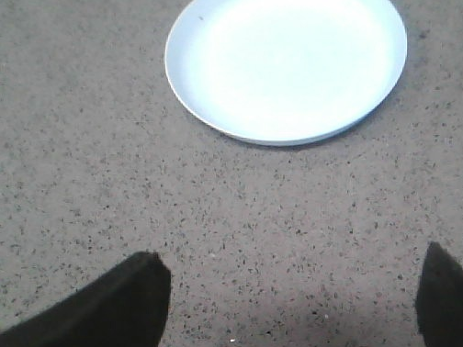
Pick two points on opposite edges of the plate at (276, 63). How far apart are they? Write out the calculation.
Physical size ≈ 17.8 cm
Edges: (165, 64), (403, 64)
Size in the image = 403 − 165 = 238 px
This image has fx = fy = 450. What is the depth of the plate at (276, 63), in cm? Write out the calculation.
Depth = focal length × physical size / size in the image = 450 × 17.8 / 238 = 33.7 cm
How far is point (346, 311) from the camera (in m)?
0.263
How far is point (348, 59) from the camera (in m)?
0.357
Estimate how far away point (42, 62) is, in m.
0.376
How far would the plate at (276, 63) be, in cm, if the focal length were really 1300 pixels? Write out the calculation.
Depth = focal length × physical size / size in the image = 1300 × 17.8 / 238 = 97.2 cm
